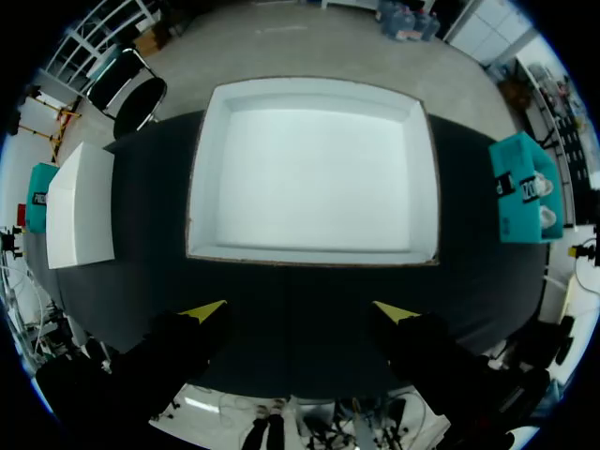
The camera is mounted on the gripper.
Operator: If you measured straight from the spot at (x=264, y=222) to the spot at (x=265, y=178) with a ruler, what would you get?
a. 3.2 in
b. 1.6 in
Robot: a
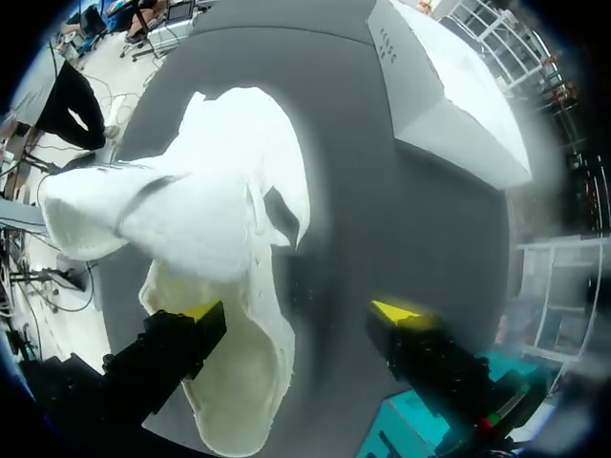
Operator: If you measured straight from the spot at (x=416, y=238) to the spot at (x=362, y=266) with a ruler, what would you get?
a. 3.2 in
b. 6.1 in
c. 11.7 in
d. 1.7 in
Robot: a
